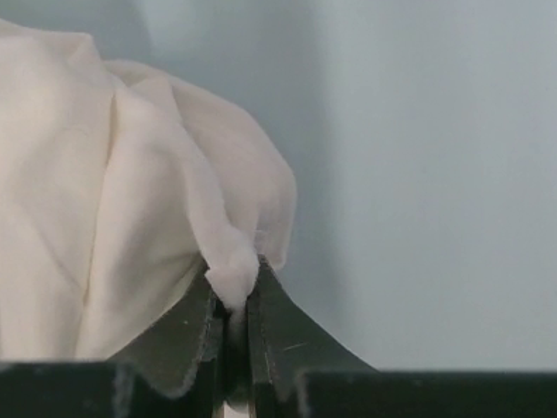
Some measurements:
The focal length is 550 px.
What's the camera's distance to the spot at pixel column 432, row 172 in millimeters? 146 mm
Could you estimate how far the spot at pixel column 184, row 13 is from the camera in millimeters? 141 mm
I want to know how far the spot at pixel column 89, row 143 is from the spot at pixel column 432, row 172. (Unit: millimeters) 86 mm
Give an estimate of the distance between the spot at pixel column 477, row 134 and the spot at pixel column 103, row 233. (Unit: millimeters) 96 mm
